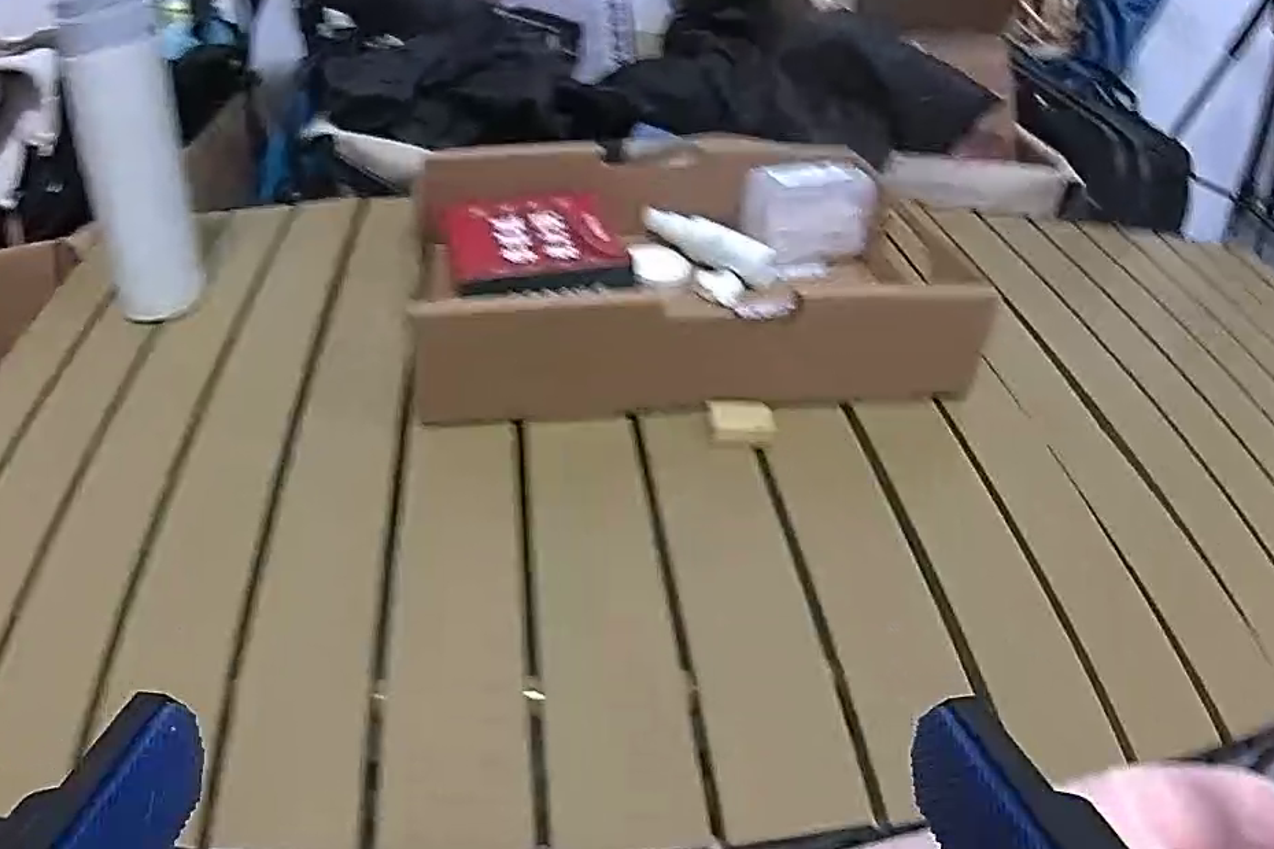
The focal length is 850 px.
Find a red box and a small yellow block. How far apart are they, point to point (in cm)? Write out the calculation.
Red box: at (534, 240), depth ~ 50.3 cm
Small yellow block: at (739, 423), depth ~ 40.5 cm
Difference across the image ~ 15.4 cm
Depth difference = 50.3 - 40.5 = 9.8 cm
Distance = sqrt(difference across the image**2 + depth difference**2) = sqrt(15.4**2 + 9.8**2) = 18.3 cm
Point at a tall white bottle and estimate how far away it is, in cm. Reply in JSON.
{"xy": [132, 162], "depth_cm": 43.9}
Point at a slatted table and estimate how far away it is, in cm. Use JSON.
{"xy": [561, 628], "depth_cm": 32.5}
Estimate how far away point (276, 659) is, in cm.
31.0
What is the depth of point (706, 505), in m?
0.378
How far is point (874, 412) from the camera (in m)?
0.430
